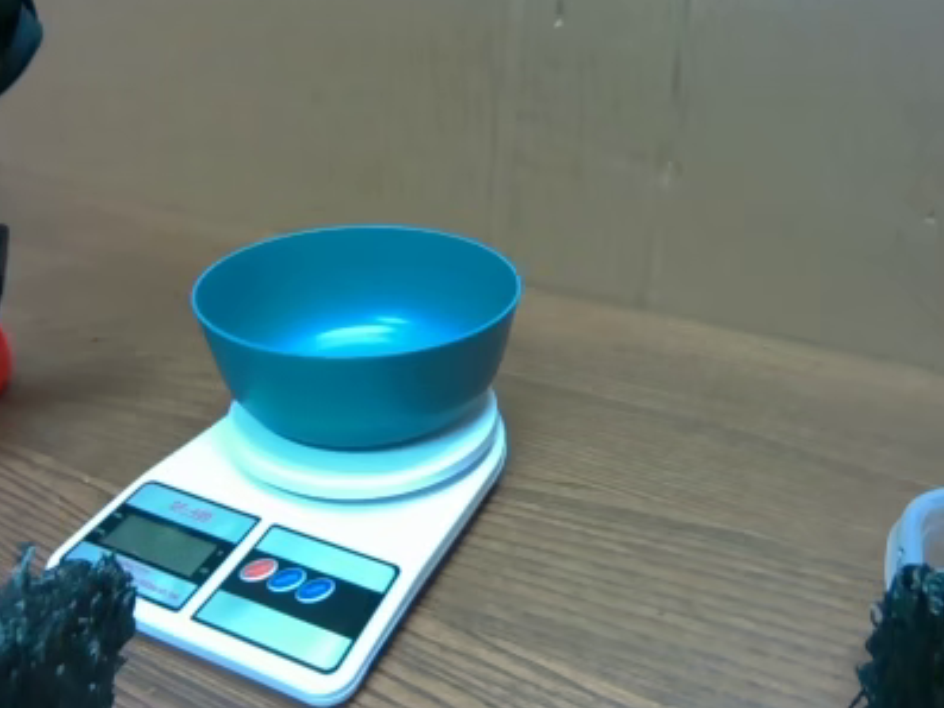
Q: In the wrist camera's frame, what's the left/right, up/down and forward/back translation from the display located at column 143, row 538 to the bright blue bowl located at column 355, row 312?
A: Right: 68 mm / up: 102 mm / forward: 136 mm
Q: Can you tell me whether the white scale located at column 281, row 538 is within 130 mm of the gripper's fingertips in a straight line? (yes/no)
A: No
